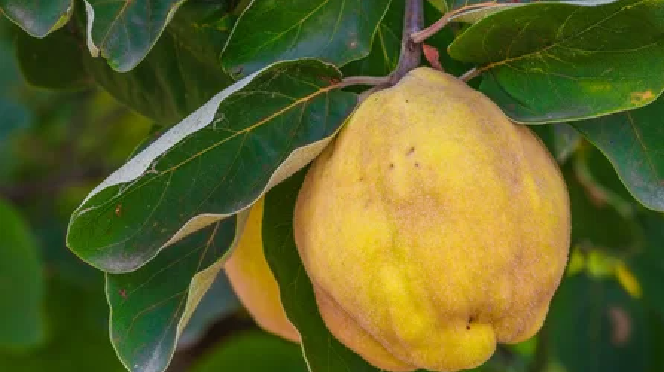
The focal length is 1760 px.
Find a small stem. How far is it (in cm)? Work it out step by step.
Location: (447, 20)
Edges: (413, 39), (495, 2)
Span in pixels = sqrt((495 - 413)^2 + (39 - 2)^2) = 90 px
Physical span: about 2.8 cm
Distance from the camera = focal length * physical span / span in pixels = 1760 * 2.8 / 90 = 54.8 cm
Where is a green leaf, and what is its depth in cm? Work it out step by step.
Location: (210, 164)
Edges: (76, 253), (338, 75)
Span in pixels = sqrt((338 - 76)^2 + (253 - 75)^2) = 317 px
Physical span: about 9.5 cm
Distance from the camera = focal length * physical span / span in pixels = 1760 * 9.5 / 317 = 52.7 cm
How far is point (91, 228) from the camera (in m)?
0.52
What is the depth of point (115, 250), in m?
0.53
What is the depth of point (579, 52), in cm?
53.5
